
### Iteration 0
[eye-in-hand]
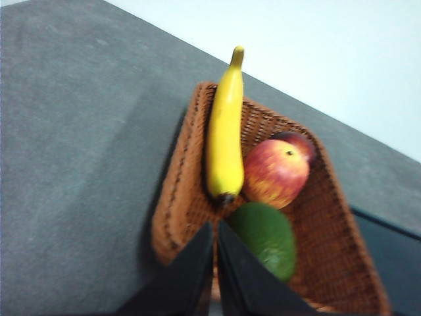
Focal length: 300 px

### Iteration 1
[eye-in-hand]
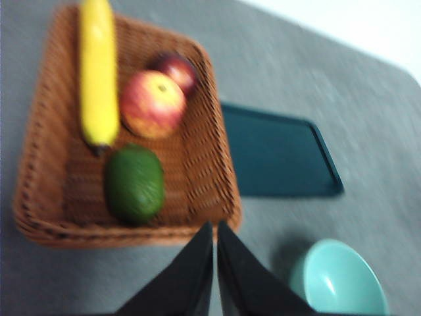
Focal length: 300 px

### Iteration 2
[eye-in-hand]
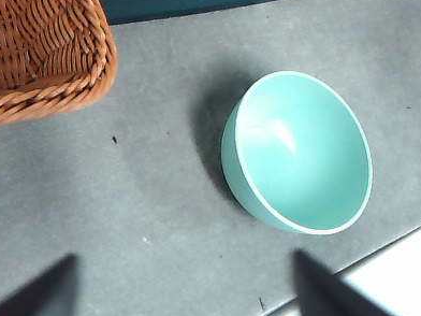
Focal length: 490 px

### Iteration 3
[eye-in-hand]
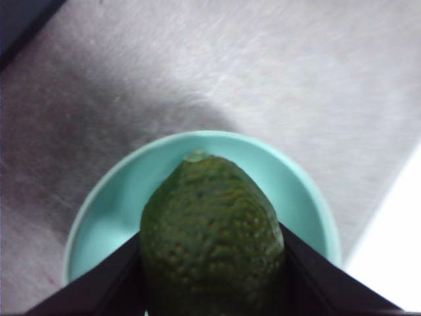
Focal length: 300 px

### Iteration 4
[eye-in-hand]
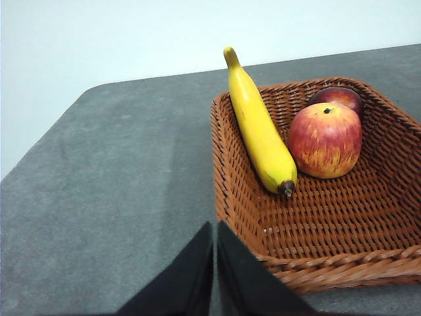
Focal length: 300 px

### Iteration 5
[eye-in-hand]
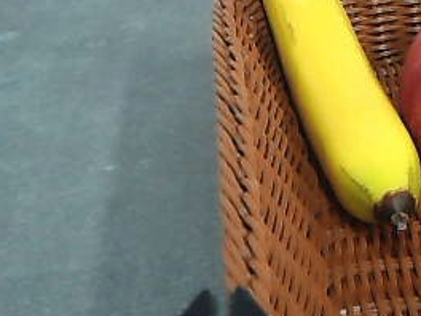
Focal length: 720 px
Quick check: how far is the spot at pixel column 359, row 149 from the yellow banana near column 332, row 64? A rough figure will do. 6 cm
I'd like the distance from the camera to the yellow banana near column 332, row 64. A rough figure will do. 32 cm
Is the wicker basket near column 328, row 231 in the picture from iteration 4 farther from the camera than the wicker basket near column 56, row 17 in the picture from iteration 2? no
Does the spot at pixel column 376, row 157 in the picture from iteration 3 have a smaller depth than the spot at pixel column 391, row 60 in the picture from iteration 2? yes
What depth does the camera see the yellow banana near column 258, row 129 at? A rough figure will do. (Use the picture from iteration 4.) 32 cm
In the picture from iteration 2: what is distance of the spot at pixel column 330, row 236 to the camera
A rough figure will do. 41 cm
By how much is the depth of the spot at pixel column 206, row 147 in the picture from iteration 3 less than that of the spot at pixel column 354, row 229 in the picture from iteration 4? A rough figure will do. 9 cm
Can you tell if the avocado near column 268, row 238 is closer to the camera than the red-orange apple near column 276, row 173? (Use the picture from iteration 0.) yes
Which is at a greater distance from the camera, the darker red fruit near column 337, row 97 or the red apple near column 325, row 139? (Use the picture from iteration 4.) the darker red fruit
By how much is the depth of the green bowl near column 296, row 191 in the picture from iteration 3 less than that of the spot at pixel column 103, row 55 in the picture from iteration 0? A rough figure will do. 29 cm
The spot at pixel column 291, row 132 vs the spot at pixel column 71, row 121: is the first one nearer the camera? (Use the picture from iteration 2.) no
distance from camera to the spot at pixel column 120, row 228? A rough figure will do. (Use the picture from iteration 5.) 33 cm
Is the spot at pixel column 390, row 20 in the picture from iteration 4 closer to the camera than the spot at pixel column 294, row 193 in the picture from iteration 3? no
